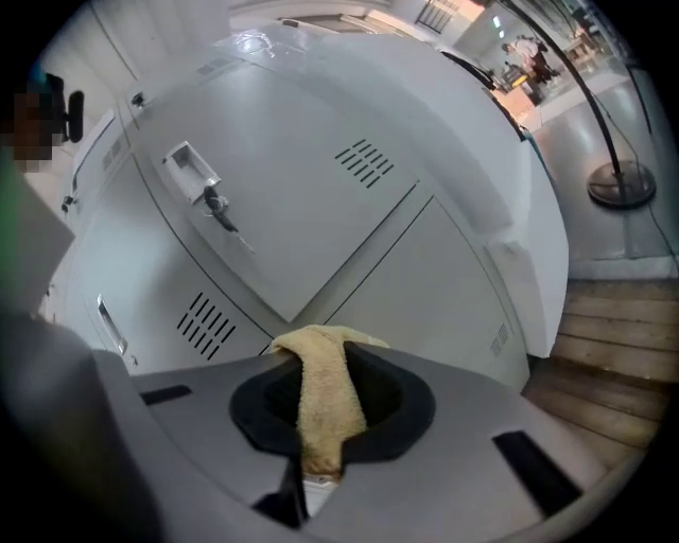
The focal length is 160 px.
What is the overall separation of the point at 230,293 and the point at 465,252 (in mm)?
335

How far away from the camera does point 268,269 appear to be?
0.483 feet

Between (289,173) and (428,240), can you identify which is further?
(428,240)

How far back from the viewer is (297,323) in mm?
171

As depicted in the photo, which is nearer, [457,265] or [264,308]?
[264,308]

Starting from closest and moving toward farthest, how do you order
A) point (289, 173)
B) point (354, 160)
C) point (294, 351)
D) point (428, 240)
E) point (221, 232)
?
1. point (294, 351)
2. point (221, 232)
3. point (289, 173)
4. point (354, 160)
5. point (428, 240)

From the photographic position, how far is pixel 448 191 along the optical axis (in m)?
0.217

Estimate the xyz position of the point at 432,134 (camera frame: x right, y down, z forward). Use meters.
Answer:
(0.151, -0.220, 0.194)

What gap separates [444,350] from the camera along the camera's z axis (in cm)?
21.0

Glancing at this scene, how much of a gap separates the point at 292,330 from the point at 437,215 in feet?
0.824

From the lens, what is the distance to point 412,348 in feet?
0.648

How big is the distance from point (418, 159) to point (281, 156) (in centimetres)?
20.3

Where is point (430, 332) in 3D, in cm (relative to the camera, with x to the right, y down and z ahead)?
(13.0, 9.2, 20.4)

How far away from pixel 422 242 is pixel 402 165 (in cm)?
11.5

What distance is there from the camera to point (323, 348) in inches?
3.64

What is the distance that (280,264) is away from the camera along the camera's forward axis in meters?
0.150

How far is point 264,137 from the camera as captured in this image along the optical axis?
15.7cm

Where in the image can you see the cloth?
(325, 399)
